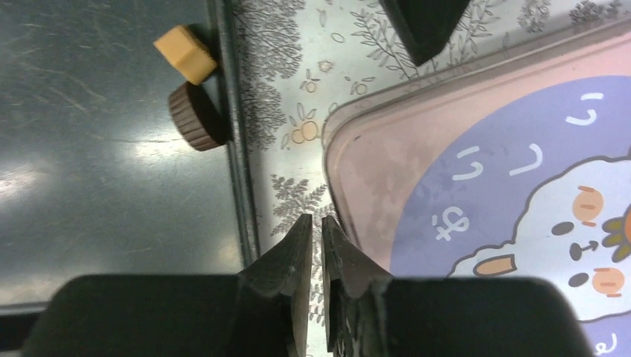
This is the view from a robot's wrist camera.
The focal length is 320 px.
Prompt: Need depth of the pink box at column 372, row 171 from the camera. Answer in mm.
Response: ~135 millimetres

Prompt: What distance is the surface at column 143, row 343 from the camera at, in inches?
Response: ~1.2 inches

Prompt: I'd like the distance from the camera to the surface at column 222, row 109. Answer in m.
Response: ~0.176 metres

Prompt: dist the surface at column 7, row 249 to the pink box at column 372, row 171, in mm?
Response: ~231 millimetres

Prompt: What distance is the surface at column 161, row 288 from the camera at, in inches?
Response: ~1.3 inches

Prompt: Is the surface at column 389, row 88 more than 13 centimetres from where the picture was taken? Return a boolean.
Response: True

